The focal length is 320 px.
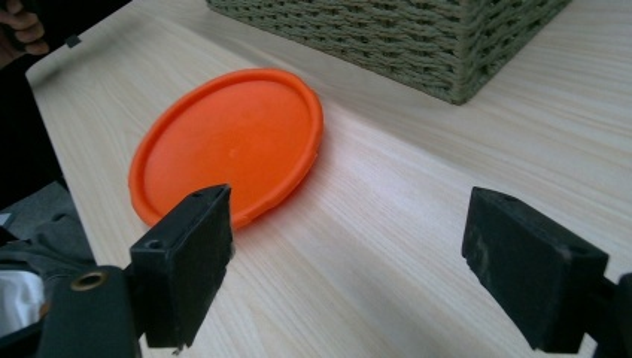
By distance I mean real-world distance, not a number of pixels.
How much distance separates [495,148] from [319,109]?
4.45 inches

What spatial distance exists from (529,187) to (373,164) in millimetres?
86

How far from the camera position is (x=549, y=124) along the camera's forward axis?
0.185 m

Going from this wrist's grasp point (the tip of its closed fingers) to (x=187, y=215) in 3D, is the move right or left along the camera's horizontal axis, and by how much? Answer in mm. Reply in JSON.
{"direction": "left", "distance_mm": 40}

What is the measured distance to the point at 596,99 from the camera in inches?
7.26

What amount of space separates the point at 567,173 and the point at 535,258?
12.9 cm

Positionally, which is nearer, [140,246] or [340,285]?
[140,246]

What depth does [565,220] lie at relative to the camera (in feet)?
0.508

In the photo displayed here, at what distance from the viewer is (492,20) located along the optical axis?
185 millimetres

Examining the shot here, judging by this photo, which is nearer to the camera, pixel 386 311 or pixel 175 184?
pixel 386 311

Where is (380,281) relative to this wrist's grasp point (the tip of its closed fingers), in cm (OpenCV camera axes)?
(2.5, 4.3, 5.3)

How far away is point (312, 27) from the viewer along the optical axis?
27.9cm

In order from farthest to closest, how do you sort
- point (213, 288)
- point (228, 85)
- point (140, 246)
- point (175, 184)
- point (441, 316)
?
1. point (228, 85)
2. point (175, 184)
3. point (441, 316)
4. point (213, 288)
5. point (140, 246)

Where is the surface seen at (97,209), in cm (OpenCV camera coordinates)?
(-18.1, 2.5, 26.8)

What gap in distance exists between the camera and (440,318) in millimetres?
148

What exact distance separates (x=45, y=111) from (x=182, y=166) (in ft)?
0.999

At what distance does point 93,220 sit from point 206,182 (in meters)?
0.111

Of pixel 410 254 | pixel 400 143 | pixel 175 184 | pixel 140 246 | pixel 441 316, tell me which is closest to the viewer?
pixel 140 246

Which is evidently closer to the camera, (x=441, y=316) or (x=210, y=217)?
(x=210, y=217)

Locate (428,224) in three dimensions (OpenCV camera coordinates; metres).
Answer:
(0.061, 0.024, 0.174)

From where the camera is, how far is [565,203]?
15.9 centimetres

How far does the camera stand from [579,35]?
0.702 feet

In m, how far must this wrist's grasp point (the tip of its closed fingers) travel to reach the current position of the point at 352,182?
0.093

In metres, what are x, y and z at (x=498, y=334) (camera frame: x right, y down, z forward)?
(0.079, 0.066, 0.138)

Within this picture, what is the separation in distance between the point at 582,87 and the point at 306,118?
0.171 metres

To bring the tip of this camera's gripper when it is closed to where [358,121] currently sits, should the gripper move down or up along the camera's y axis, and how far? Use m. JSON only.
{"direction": "up", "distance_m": 0.050}

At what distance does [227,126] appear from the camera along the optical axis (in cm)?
26.1
